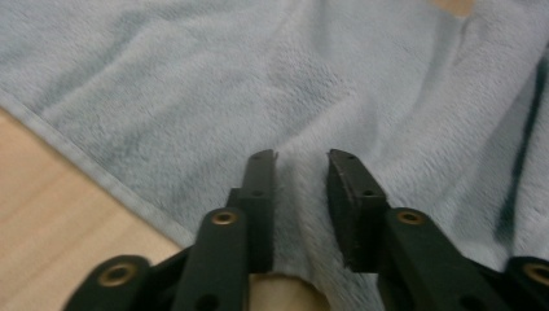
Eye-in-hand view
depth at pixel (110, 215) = 124 mm.
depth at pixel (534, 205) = 117 mm.
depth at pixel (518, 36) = 166 mm.
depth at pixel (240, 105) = 160 mm.
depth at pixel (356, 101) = 159 mm.
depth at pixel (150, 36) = 178 mm.
